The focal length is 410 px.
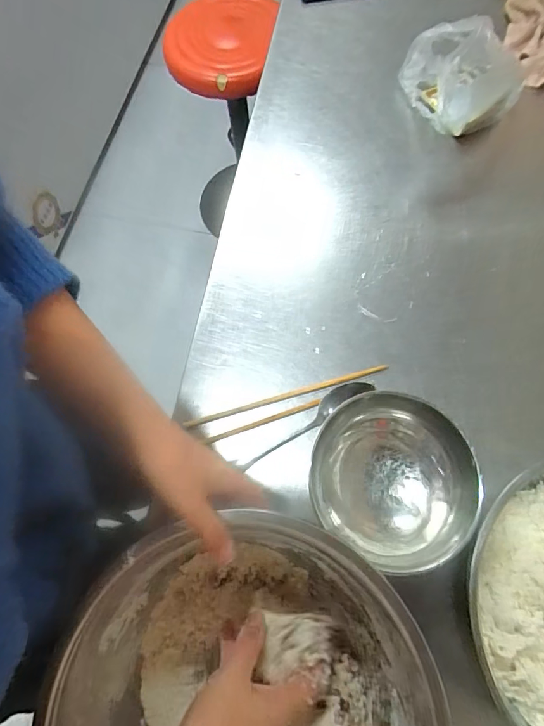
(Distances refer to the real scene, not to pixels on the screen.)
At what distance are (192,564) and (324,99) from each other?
0.630 metres

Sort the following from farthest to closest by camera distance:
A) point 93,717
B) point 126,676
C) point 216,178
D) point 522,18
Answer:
point 216,178 > point 522,18 > point 126,676 > point 93,717

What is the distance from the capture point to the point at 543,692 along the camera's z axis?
33.0 cm

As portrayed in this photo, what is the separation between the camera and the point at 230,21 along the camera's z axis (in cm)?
96.2

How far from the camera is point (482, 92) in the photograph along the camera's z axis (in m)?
0.506

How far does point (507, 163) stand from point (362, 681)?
0.637 metres

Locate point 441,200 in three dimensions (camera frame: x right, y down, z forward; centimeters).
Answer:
(22.4, -21.6, 54.7)

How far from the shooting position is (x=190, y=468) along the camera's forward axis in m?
0.295

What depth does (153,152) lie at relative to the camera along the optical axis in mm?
1508

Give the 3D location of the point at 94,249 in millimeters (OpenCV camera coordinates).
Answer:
(-653, -418, 1505)

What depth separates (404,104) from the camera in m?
0.585

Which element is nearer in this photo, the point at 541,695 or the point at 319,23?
the point at 541,695

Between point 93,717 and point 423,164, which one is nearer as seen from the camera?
point 93,717

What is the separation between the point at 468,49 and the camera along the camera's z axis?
459 mm

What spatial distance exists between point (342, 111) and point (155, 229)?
1.056 meters

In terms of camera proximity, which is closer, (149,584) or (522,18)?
(149,584)

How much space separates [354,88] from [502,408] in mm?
502

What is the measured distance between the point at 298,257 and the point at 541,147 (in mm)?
382

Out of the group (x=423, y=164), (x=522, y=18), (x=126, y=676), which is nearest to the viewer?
(x=126, y=676)

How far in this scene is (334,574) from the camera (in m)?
0.363

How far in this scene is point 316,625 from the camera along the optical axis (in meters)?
0.346

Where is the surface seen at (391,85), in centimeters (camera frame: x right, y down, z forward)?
(17.5, -40.5, 60.1)

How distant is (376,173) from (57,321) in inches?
18.10
